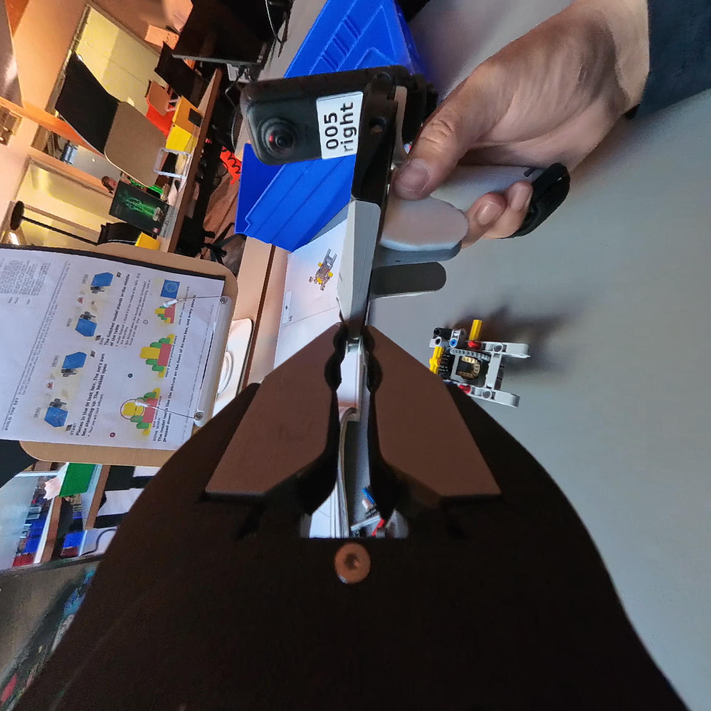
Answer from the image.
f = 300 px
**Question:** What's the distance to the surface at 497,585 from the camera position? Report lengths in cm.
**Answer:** Around 4.7 cm.

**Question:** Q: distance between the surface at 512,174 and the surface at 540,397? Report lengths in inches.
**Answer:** Somewhere around 5.4 in.

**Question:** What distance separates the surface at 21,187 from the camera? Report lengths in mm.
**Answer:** Its depth is about 4932 mm.

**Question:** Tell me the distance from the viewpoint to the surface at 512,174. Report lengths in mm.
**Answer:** 170 mm from the camera.

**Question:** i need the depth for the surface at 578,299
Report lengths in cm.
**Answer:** About 19.4 cm from the camera.

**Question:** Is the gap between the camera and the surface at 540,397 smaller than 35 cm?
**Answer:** Yes

